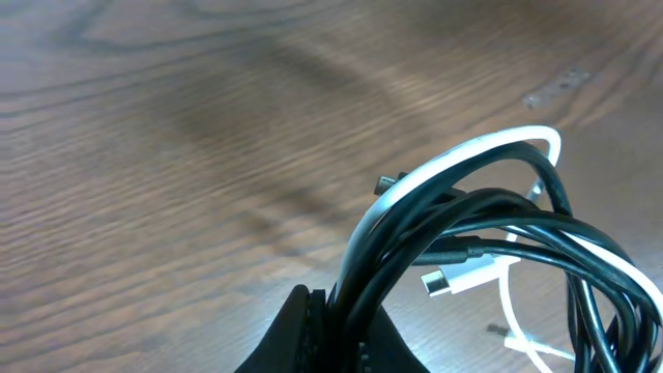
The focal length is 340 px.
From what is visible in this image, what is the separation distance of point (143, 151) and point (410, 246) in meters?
0.250

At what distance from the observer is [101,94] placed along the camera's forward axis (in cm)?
26.3

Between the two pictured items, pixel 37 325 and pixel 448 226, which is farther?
pixel 37 325

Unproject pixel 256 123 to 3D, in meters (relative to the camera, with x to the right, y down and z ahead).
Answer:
(-0.064, -0.052, 0.279)

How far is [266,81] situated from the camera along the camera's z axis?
28.5 cm

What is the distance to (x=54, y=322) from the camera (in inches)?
9.39

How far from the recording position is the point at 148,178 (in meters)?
0.261

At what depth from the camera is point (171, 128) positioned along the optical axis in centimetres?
26.8

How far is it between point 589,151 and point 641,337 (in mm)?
282

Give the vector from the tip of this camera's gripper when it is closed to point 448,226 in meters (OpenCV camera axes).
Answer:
(0.030, -0.024, -0.009)

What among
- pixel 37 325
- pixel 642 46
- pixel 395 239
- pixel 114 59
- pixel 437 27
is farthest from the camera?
pixel 642 46

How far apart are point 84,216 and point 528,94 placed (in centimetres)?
40.0

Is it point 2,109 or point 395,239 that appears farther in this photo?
point 2,109

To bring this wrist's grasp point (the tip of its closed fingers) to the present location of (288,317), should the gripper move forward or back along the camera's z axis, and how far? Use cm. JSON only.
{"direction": "back", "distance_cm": 2.2}

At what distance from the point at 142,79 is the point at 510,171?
1.078 feet

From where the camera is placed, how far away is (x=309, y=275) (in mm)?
271

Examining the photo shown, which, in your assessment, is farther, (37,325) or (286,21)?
(286,21)

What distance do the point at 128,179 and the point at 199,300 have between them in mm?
108

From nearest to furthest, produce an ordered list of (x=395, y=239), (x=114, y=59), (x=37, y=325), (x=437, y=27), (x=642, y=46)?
(x=395, y=239) → (x=37, y=325) → (x=114, y=59) → (x=437, y=27) → (x=642, y=46)

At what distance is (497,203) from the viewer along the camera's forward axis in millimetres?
95

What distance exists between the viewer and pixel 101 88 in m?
0.264

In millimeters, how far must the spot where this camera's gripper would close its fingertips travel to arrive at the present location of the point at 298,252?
179

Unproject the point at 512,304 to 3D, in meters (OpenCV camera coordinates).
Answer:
(0.157, 0.103, 0.294)

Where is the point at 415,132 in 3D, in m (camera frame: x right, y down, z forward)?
(0.073, -0.049, 0.301)

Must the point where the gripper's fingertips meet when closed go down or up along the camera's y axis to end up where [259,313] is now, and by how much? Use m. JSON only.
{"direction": "down", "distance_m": 0.065}

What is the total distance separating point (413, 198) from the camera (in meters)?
0.087

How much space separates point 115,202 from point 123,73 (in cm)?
10.4
